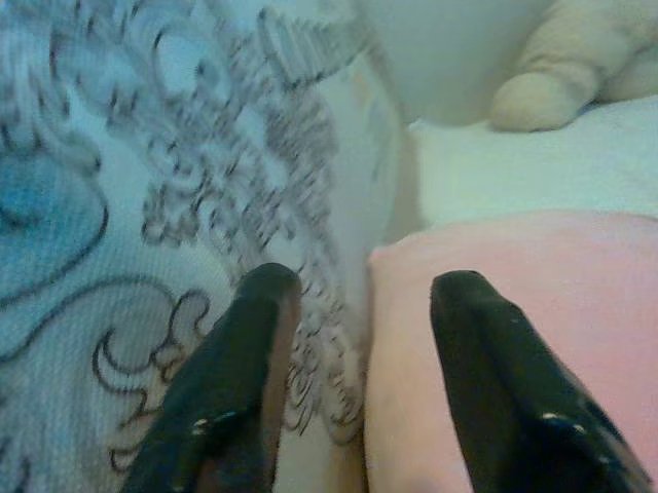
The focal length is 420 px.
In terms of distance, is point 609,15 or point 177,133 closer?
point 177,133

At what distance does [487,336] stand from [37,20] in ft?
0.464

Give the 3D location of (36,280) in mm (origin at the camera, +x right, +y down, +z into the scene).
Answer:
(-65, 8, 92)

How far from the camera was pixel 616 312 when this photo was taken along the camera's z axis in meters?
0.204

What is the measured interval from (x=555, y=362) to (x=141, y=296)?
0.332 ft

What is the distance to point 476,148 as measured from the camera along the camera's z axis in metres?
0.872

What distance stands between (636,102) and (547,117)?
234 millimetres

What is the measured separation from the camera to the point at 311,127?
31.5 cm

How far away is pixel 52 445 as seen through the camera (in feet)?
0.282

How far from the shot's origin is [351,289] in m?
0.282

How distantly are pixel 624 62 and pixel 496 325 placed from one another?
1147 millimetres

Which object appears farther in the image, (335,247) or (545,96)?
(545,96)

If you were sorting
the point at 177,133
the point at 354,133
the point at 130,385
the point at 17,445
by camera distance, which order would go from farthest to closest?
the point at 354,133, the point at 177,133, the point at 130,385, the point at 17,445

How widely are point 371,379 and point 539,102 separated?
874 millimetres

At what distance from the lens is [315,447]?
7.09 inches

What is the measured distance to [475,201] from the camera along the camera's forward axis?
2.127ft

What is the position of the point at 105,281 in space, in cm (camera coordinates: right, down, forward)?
(-5.8, 0.9, 10.7)

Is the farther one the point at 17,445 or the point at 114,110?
the point at 114,110

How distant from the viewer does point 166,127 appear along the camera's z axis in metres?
0.151

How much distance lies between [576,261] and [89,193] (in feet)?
0.822

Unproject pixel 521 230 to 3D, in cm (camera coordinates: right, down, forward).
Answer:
(13.6, -1.2, 29.9)

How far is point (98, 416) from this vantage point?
9.6 centimetres

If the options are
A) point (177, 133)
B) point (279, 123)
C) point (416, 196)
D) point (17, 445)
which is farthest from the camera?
point (416, 196)
